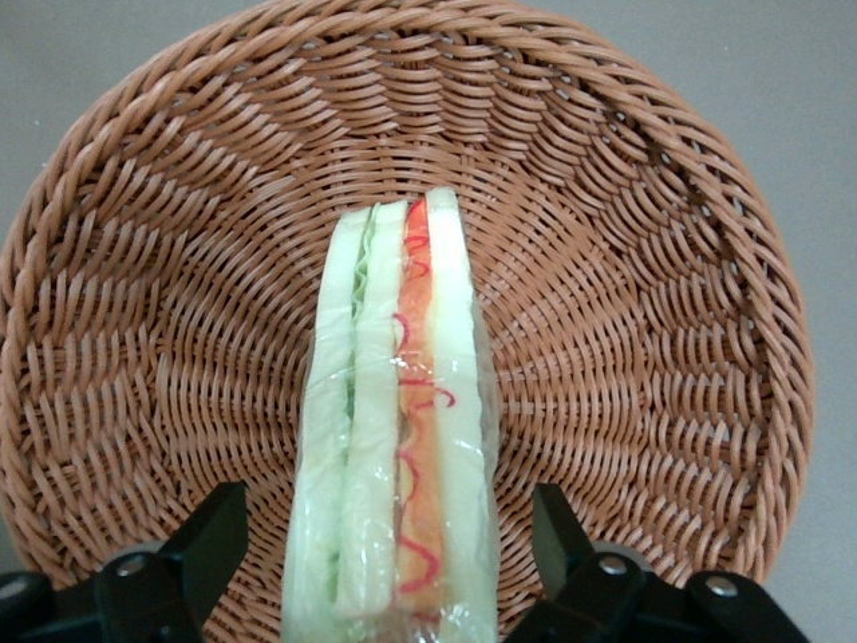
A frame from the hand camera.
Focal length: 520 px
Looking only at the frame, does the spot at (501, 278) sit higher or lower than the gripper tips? Higher
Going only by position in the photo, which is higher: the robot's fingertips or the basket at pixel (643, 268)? The basket at pixel (643, 268)
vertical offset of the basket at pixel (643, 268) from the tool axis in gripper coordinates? Up: 6.8 cm
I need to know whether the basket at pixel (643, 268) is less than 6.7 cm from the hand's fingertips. No
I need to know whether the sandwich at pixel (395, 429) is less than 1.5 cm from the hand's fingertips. No
